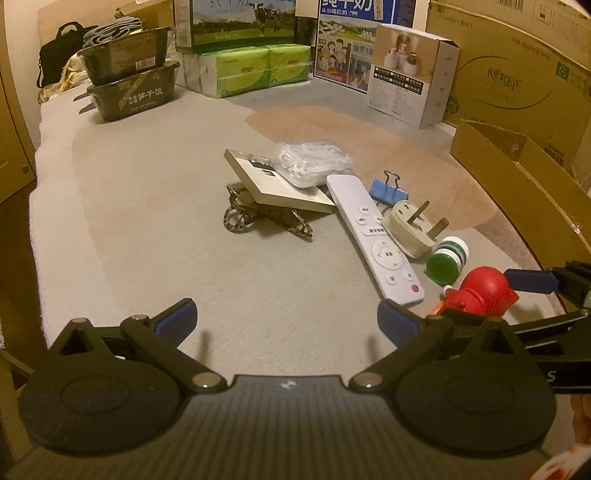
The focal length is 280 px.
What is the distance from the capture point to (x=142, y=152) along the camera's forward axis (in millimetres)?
338

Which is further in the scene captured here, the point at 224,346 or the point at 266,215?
the point at 266,215

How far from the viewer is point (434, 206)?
28.3 centimetres

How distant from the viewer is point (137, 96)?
17.23 inches

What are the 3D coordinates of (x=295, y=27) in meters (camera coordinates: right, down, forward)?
(0.019, -0.520, 0.549)

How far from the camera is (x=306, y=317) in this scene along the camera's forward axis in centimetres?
18.6

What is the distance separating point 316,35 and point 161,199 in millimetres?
606

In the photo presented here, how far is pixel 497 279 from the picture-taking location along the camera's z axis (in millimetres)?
162

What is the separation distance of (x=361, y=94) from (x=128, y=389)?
0.661 metres

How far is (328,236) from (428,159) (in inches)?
9.51

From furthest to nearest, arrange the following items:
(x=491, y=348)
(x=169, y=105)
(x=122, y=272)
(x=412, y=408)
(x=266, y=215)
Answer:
(x=169, y=105) → (x=266, y=215) → (x=122, y=272) → (x=491, y=348) → (x=412, y=408)

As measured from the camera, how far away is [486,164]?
306 mm

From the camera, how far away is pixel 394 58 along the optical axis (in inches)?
15.92

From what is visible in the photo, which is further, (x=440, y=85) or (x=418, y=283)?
(x=440, y=85)

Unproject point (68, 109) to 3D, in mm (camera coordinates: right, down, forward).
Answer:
(-633, -361, 541)

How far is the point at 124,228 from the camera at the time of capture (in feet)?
0.776

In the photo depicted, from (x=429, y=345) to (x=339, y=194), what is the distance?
195 mm

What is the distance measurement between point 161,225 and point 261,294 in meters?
0.120

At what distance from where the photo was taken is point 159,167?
31.2cm

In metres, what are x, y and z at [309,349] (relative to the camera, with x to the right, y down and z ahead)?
(0.014, 0.075, 0.169)

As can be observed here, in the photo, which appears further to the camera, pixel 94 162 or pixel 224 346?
pixel 94 162

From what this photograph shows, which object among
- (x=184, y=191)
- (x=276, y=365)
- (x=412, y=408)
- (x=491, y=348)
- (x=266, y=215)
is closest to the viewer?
(x=412, y=408)

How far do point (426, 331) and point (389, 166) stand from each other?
0.968 feet
